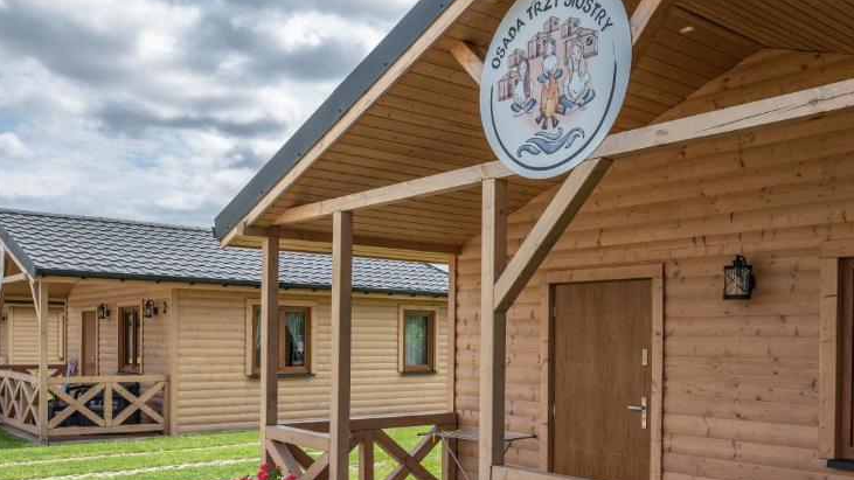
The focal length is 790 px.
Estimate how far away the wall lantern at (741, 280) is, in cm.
527.7
